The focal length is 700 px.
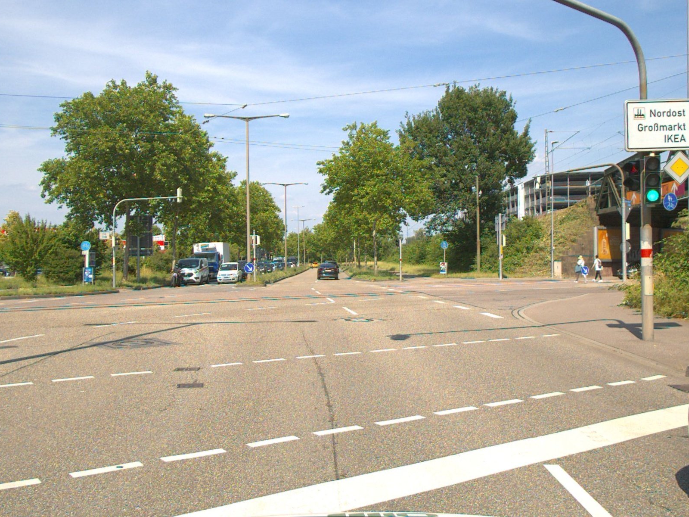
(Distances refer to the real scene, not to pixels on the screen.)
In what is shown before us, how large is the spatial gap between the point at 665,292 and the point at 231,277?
123 ft

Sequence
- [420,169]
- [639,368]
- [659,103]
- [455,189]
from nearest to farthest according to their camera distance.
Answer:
[639,368]
[659,103]
[455,189]
[420,169]

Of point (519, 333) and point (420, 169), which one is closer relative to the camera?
point (519, 333)

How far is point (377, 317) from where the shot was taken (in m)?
17.6

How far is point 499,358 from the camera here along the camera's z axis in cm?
1035

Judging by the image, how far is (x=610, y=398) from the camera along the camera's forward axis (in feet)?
24.6

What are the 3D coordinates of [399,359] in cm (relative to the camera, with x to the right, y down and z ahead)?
(82, 142, 1027)

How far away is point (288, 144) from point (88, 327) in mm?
13753

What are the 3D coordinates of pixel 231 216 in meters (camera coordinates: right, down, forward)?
(-12.60, -4.47, 77.75)

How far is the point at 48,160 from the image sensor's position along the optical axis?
48.6 meters

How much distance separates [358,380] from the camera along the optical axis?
8.58 m

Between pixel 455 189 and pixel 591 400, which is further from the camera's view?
pixel 455 189

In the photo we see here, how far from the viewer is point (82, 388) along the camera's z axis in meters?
8.05

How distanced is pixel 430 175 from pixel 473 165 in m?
7.14

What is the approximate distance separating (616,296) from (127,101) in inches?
1322

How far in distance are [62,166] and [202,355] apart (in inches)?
1535

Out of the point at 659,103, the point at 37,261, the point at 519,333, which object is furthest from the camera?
the point at 37,261

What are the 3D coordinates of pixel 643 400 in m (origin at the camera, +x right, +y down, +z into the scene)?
(3.18, 1.44, 7.39)

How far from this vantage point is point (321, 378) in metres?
8.62

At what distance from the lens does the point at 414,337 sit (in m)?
13.1

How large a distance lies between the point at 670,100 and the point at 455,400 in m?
7.77

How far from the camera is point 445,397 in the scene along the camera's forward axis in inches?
295
